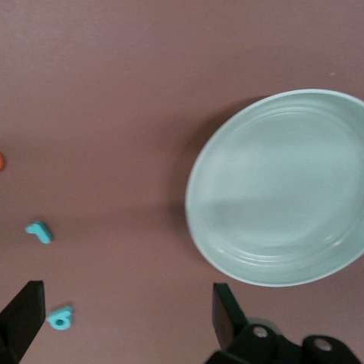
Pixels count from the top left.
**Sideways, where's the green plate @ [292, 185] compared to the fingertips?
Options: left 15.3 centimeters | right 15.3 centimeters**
right 15.3 centimeters

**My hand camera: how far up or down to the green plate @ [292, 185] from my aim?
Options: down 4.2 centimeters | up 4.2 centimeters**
up 4.2 centimeters

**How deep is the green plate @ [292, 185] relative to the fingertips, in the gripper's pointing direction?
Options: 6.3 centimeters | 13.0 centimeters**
13.0 centimeters

